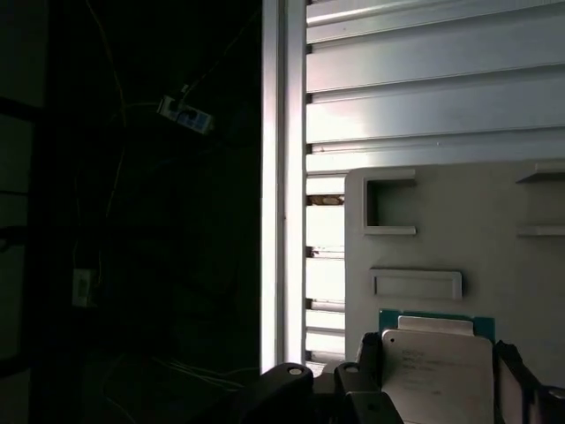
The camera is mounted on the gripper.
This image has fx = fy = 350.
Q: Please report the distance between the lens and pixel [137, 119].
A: It's roughly 131.2 cm from the lens.
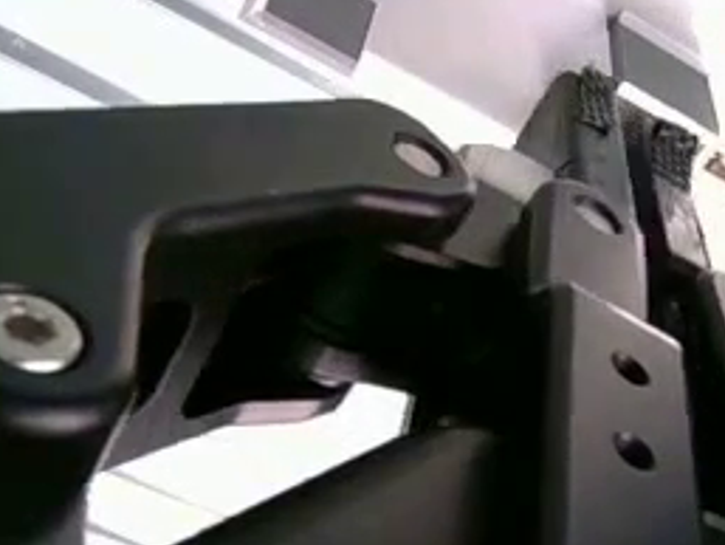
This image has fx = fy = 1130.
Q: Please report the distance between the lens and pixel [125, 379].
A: It's roughly 7.7 cm from the lens.
